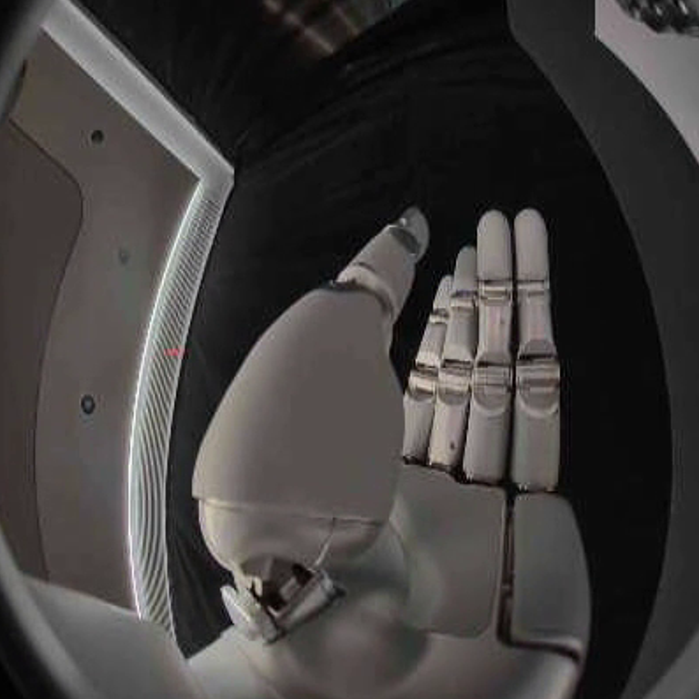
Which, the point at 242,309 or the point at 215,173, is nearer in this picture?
the point at 242,309

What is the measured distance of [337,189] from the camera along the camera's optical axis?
0.888m

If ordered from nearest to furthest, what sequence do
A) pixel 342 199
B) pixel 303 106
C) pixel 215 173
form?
pixel 342 199 < pixel 303 106 < pixel 215 173

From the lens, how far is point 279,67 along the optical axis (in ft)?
2.869

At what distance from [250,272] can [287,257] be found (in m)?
0.287

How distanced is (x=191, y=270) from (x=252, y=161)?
0.809 meters

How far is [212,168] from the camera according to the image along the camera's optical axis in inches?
57.62

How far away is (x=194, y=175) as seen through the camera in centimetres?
140.0

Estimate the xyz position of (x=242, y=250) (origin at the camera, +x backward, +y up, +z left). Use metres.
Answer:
(-1.249, 0.437, 0.622)

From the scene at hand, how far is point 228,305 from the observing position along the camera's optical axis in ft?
3.977

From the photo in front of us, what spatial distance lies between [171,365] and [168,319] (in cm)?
25.4

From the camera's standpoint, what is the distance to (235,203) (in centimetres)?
149.5

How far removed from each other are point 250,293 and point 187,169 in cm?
111.3

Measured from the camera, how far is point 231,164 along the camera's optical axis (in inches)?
61.69

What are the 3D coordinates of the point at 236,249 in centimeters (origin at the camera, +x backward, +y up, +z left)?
(-129.6, 46.4, 68.2)

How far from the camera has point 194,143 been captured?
1240 millimetres

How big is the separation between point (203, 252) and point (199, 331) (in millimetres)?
613

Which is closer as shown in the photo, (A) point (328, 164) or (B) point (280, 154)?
(A) point (328, 164)

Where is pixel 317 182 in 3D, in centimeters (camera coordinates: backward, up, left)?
(-97.6, 60.4, 15.6)

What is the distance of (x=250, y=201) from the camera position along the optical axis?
134.2cm

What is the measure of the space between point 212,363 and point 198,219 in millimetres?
1030

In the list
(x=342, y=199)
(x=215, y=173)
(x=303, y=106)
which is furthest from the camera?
(x=215, y=173)
